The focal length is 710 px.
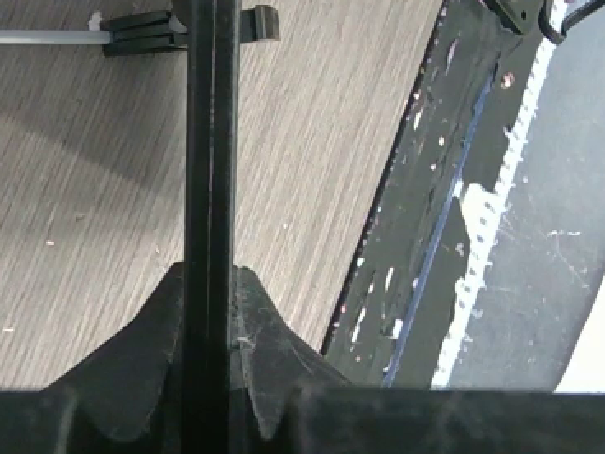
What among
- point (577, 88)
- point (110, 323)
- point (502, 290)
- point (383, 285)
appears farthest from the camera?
point (577, 88)

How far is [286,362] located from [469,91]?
1.264 feet

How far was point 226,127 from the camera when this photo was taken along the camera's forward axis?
8.0cm

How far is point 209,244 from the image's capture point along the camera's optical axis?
0.271ft

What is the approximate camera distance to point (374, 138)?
38.9 centimetres

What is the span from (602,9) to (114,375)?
581 millimetres

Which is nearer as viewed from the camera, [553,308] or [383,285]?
[383,285]

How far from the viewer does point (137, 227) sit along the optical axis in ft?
0.932

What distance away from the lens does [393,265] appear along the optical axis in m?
0.419

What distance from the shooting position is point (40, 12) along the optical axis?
238 millimetres

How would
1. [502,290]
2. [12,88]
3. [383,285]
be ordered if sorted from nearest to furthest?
[12,88]
[383,285]
[502,290]

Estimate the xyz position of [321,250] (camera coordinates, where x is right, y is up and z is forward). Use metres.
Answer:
(0.009, -0.012, 0.371)

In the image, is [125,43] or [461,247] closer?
[125,43]

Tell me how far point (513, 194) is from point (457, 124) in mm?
92

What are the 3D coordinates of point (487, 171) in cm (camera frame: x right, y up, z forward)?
(11.8, 3.6, 47.8)

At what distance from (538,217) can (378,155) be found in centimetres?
20.0

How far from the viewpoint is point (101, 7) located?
256mm

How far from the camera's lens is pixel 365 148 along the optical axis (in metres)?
0.384

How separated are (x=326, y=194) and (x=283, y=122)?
49 mm

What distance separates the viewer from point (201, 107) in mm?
79

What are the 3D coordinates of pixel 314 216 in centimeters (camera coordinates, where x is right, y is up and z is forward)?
(0.5, 0.6, 36.3)

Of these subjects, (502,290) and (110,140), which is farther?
(502,290)

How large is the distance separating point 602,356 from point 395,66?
40.8 centimetres
